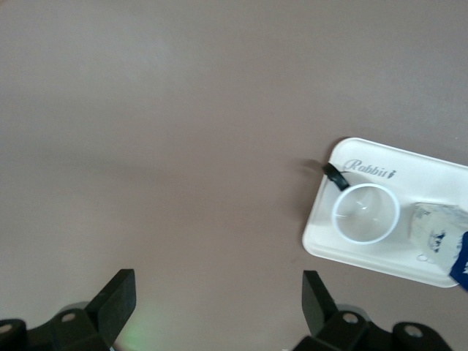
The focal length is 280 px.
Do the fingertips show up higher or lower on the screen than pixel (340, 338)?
The fingertips are higher in the camera image.

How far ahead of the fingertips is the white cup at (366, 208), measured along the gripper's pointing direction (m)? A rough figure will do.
0.33 metres.

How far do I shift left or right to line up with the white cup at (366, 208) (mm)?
I'd say 236 millimetres right.

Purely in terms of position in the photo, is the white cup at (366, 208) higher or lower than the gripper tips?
In the photo, the white cup at (366, 208) appears higher than the gripper tips.

